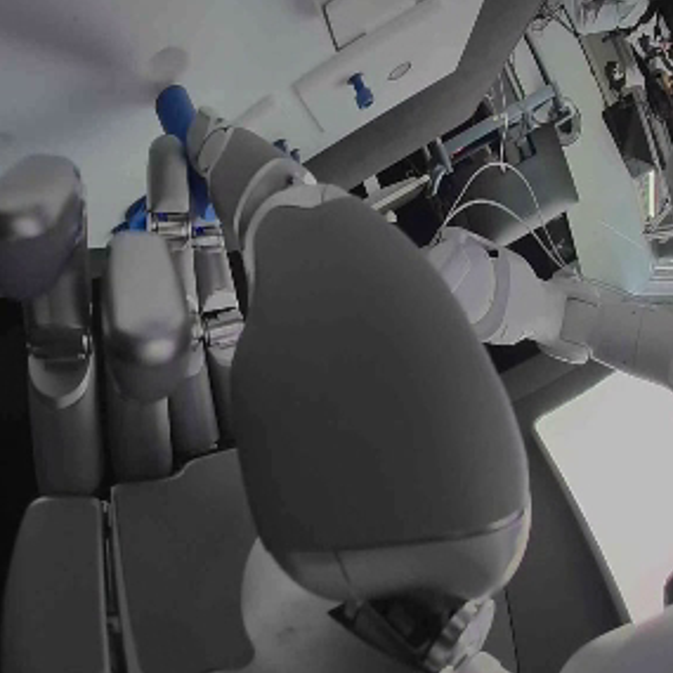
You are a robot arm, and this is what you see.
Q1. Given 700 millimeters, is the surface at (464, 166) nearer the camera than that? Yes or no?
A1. No

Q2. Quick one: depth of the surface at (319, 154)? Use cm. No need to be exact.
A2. 34 centimeters

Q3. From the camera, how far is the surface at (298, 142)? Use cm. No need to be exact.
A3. 27 centimeters

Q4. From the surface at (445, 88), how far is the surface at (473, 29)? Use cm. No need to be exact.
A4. 12 centimeters

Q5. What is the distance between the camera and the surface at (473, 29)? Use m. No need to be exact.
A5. 0.23 meters

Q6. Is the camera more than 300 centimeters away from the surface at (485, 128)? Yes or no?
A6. No

